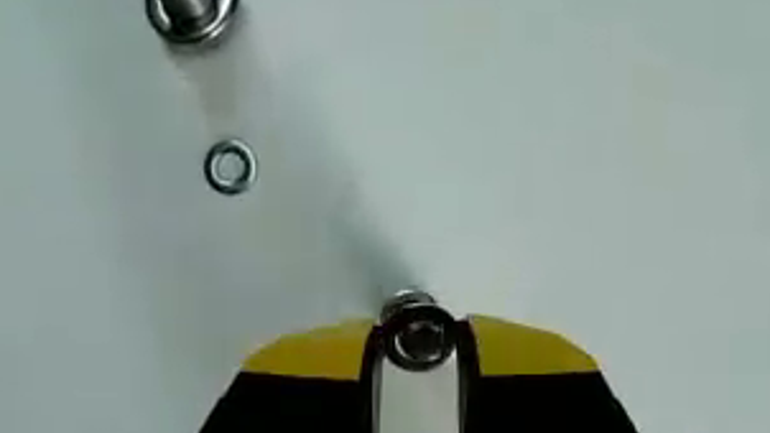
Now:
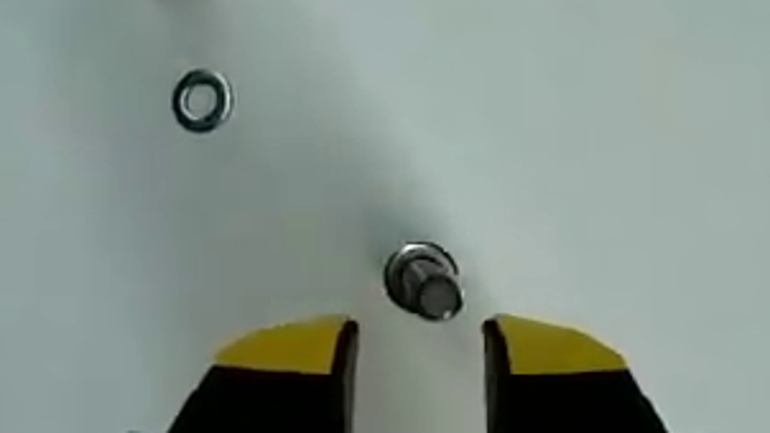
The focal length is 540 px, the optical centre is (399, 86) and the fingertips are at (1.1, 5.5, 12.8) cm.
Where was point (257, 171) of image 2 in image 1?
[277, 230]
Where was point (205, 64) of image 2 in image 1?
[232, 136]
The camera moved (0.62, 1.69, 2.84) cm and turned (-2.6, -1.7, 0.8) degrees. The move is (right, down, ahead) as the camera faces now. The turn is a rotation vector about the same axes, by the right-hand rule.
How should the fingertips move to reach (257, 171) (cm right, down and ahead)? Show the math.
Match in image 1: (277, 230)
Lens distortion: small
Corrected for the turn = (277, 230) rotated by (2.6, 1.7, -0.8) degrees = (297, 205)
Shift in x = 297 − 257 = 40 px
Pixels from centre = 297 − 399 = -102 px
Depth = (focal length × move right − pixels from centre × move ahead) ÷ shift = (540 × 0.62 − (-102) × 2.84) ÷ 40 = (334.8 − (-289.68)) ÷ 40 = 624.48 ÷ 40 = 15.6 cm
Right of the camera ≈ -4.2 cm
Down from the camera ≈ 2.6 cm
From the fingertips = (right, down, depth) − fingertips = (-4.2, 2.6, 15.6) − (1.1, 5.5, 12.8) = (-5.3, -2.9, 2.8) cm
Would the fingertips close on that exact spot? no
